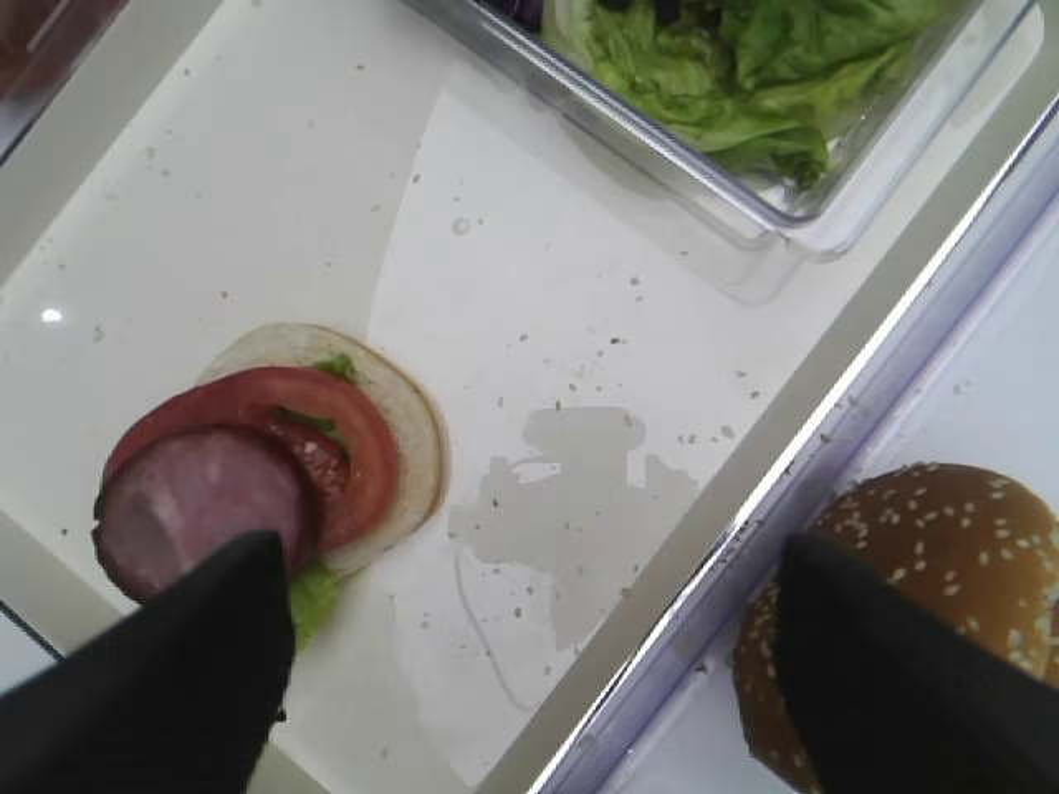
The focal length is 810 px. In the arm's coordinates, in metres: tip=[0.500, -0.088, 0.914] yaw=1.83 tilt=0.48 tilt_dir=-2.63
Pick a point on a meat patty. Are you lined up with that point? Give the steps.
Meat patty: pixel (210, 483)
Spot straight below the gripper: (584, 510)
Gap right in the picture ~ -0.102 m
Gap up in the picture ~ 0.009 m
Picture right, in the arm's axes = (cos(yaw), sin(yaw)) = (cos(1.83), sin(1.83)) = (-0.256, 0.967)
Picture up, in the arm's axes = (-sin(yaw), cos(yaw)) = (-0.967, -0.256)
Move = gap right * picture right + gap up * picture up = -0.102 * (-0.256, 0.967) + 0.009 * (-0.967, -0.256) = (0.017, -0.101) m
Goal = tip + move = (0.500, -0.088) + (0.017, -0.101) = (0.517, -0.189) m
Distance to move = sqrt(0.017**2 + (-0.101)**2) = 0.102 m
Lined up (within 0.02 m)? 0.102 >= 0.02, so no
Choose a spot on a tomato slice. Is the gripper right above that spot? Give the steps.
Tomato slice: pixel (244, 397)
Spot straight below the gripper: (584, 510)
Gap right in the picture ~ -0.101 m
Gap up in the picture ~ 0.034 m
Picture right, in the arm's axes = (cos(yaw), sin(yaw)) = (cos(1.83), sin(1.83)) = (-0.256, 0.967)
Picture up, in the arm's axes = (-sin(yaw), cos(yaw)) = (-0.967, -0.256)
Move = gap right * picture right + gap up * picture up = -0.101 * (-0.256, 0.967) + 0.034 * (-0.967, -0.256) = (-0.007, -0.106) m
Goal = tip + move = (0.500, -0.088) + (-0.007, -0.106) = (0.493, -0.194) m
Distance to move = sqrt((-0.007)**2 + (-0.106)**2) = 0.106 m
Lined up (within 0.02 m)? 0.106 >= 0.02, so no
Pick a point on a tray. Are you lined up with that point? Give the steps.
Tray: pixel (824, 219)
Spot straight below the gripper: (584, 510)
Gap right in the picture ~ 0.065 m
Gap up in the picture ~ 0.080 m
Picture right, in the arm's axes = (cos(yaw), sin(yaw)) = (cos(1.83), sin(1.83)) = (-0.256, 0.967)
Picture up, in the arm's axes = (-sin(yaw), cos(yaw)) = (-0.967, -0.256)
Move = gap right * picture right + gap up * picture up = 0.065 * (-0.256, 0.967) + 0.080 * (-0.967, -0.256) = (-0.094, 0.042) m
Goal = tip + move = (0.500, -0.088) + (-0.094, 0.042) = (0.406, -0.046) m
Distance to move = sqrt((-0.094)**2 + 0.042**2) = 0.103 m
Lined up (within 0.02 m)? 0.103 >= 0.02, so no
